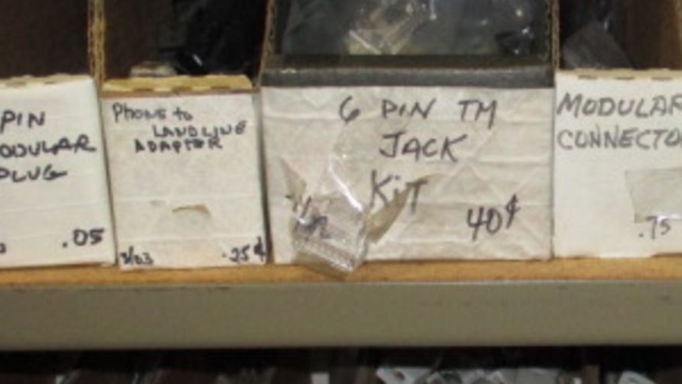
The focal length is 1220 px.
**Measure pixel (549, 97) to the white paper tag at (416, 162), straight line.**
Roughly 5.2 cm.

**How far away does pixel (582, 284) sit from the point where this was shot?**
Roughly 42.8 cm.

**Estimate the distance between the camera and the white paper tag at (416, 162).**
Roughly 42.5 cm.

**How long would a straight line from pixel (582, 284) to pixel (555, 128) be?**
Roughly 5.6 cm.

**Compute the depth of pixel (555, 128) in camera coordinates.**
Roughly 42.0 cm.

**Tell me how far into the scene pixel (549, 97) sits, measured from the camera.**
Roughly 41.5 cm.

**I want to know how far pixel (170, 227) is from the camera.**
Roughly 43.3 cm.

